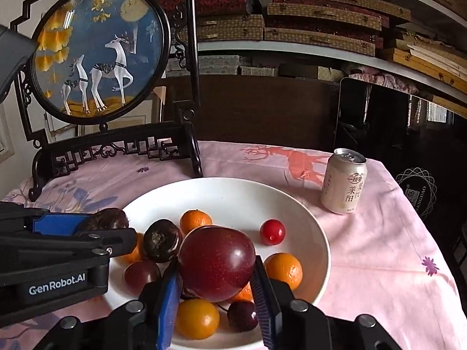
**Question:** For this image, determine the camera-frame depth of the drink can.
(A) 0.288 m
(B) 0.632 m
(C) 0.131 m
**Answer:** A

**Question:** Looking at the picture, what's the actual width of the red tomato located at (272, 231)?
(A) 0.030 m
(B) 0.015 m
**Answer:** A

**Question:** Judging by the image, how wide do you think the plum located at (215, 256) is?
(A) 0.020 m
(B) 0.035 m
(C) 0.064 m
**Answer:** B

